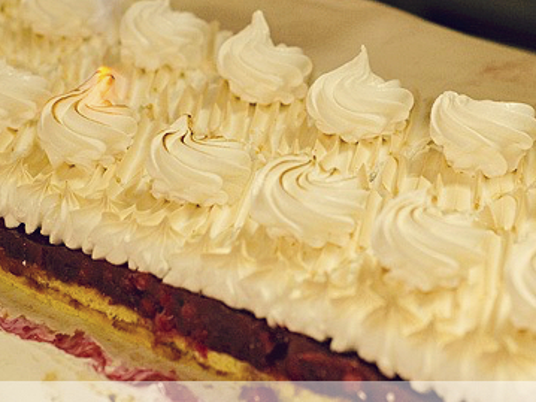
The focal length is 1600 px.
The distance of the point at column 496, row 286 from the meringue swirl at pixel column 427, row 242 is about 0.030 m.
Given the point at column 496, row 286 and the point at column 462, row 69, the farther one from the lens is the point at column 462, row 69.
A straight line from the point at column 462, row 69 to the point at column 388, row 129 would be 0.087 m long.
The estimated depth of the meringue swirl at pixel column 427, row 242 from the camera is 0.594 m.
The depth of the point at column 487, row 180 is 0.654 m.
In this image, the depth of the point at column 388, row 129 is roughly 0.678 m.
